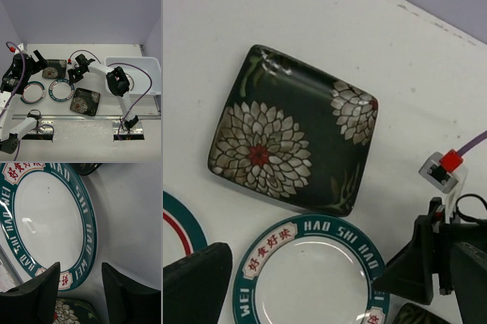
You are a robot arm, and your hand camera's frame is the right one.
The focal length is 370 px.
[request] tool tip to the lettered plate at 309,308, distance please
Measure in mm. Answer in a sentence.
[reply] I'd put it at 331 mm.
